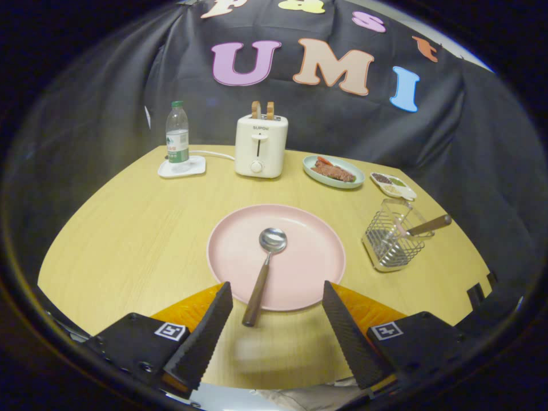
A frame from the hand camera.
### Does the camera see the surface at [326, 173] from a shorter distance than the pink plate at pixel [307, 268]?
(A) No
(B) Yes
(A) No

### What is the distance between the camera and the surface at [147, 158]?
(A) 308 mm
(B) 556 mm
(B) 556 mm

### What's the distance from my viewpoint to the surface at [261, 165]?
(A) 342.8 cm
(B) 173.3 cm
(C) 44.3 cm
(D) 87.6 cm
(C) 44.3 cm

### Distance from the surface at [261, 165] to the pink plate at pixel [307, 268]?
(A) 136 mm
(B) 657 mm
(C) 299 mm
(C) 299 mm

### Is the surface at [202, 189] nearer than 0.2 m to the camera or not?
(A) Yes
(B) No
(B) No

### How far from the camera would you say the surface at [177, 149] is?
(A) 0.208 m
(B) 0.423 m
(B) 0.423 m

